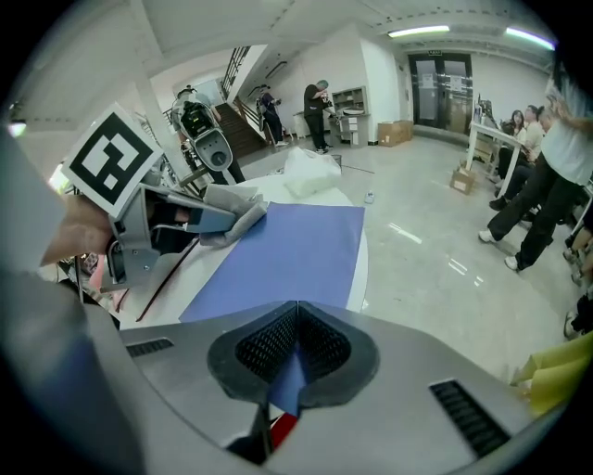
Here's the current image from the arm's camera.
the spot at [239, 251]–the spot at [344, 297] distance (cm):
13.6
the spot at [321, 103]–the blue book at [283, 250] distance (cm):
331.7
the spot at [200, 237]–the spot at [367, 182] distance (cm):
175.0
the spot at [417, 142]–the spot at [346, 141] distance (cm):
172.6
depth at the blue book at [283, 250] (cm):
15.8
